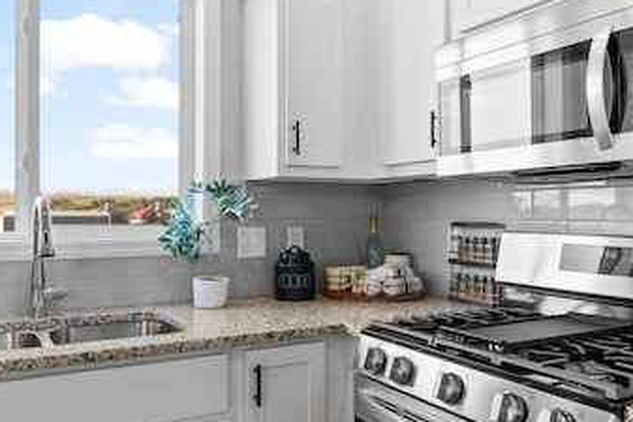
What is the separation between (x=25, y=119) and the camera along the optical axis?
2271 millimetres

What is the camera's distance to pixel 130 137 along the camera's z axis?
8.09ft

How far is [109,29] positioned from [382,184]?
1.28 meters

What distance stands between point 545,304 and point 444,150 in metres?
0.58

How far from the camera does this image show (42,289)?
6.76 feet

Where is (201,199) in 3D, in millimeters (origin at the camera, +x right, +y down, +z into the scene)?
(-450, -42, 2482)

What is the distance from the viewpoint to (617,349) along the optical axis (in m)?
1.48

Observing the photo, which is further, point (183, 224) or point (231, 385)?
point (183, 224)

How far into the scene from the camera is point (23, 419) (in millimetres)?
1506

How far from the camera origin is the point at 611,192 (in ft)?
6.22

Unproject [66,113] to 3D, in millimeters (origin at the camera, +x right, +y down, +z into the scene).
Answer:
(-928, -361, 2355)

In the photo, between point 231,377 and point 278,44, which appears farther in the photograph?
point 278,44

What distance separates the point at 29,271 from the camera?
215cm

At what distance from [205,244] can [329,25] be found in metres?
0.95

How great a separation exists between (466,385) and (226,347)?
2.26ft

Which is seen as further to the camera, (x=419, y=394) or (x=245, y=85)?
(x=245, y=85)

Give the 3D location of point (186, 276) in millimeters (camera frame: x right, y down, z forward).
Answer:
(-498, 253, 2419)

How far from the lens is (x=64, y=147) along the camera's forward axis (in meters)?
2.35

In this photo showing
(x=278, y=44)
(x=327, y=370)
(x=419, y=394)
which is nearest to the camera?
(x=419, y=394)

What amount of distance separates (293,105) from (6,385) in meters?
1.31

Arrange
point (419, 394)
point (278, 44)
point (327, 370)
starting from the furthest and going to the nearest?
1. point (278, 44)
2. point (327, 370)
3. point (419, 394)

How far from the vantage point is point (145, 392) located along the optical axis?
1653mm

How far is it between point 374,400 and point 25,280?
1254 mm
